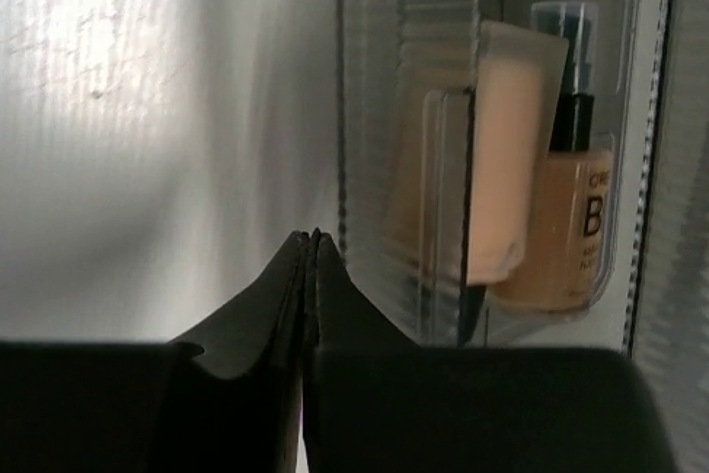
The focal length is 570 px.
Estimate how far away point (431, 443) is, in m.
0.030
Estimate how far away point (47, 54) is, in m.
0.165
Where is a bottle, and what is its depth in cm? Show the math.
Location: (555, 278)
Endpoints: (540, 309), (585, 2)
Size in pixels = sqrt((585 - 540)^2 + (309 - 2)^2) = 310 px
True size: about 9.3 cm
Distance from the camera = focal length * true size / size in pixels = 570 * 9.3 / 310 = 17.1 cm
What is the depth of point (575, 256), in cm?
17.1
